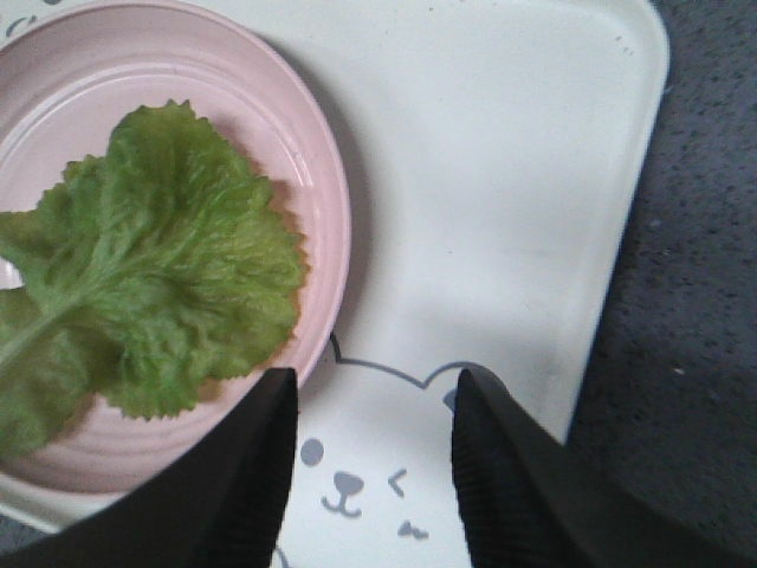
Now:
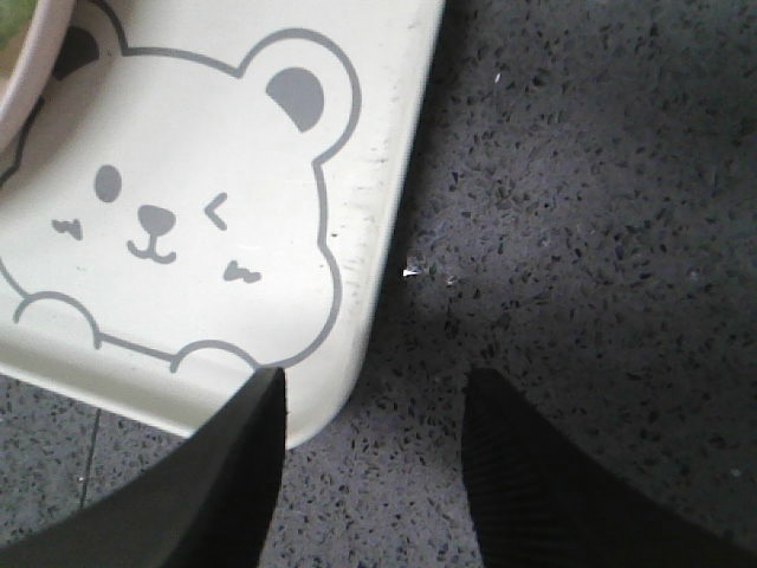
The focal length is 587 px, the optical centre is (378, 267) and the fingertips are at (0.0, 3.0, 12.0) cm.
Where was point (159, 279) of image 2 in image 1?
[345, 530]
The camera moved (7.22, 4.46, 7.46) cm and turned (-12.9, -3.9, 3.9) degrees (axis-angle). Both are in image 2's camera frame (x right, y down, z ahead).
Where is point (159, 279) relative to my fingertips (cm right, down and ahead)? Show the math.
Same point in image 1: (345, 530)
Lens distortion: small
Without the rotation = (345, 530) rotated by (12.9, 3.9, -3.9) degrees = (398, 384)
Shift in x = 398 - 159 = 239 px
Pixels from centre = 398 - 378 = 20 px
Depth = (focal length × move right - pixels from centre × move ahead) / shift = (587 × 7.22 - 20 × 7.46) / 239 = (4238.14 - 149.2) / 239 = 4088.94 / 239 = 17.1 cm
Right of the camera = (x - centre x) × depth / focal length = (159 - 378) × 17.1 / 587 = -6.4 cm
Down from the camera = (y - centre y) × depth / focal length = (279 - 267) × 17.1 / 587 = 0.3 cm
Offset = (right, down, depth) - fingertips = (-6.4, 0.3, 17.1) - (0.0, 3.0, 12.0) = (-6.4, -2.7, 5.1) cm
Between the fingers? no
